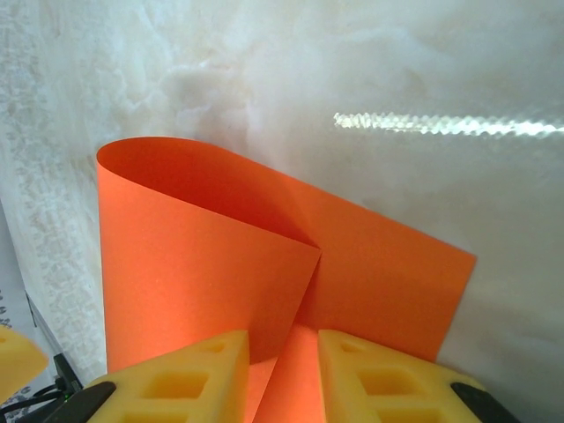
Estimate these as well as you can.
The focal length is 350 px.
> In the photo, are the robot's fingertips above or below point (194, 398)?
Above.
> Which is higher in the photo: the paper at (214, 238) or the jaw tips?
The paper at (214, 238).
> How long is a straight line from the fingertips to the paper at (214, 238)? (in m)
0.035 metres.
